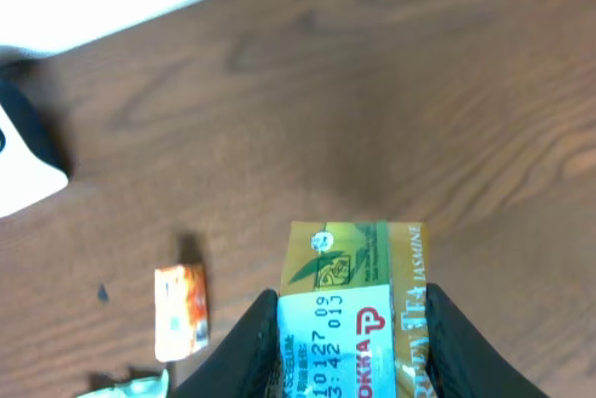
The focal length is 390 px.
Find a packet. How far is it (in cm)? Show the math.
Position in the image: (351, 302)
Edge pixels: (278, 310), (424, 310)
Span in pixels = 424 - 278 = 146 px
True span ≈ 3.2 cm
Distance from the camera = focal length * true span / span in pixels = 390 * 3.2 / 146 = 8.5 cm
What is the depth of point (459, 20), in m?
0.447
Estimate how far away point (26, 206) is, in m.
0.399
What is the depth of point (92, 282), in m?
0.386
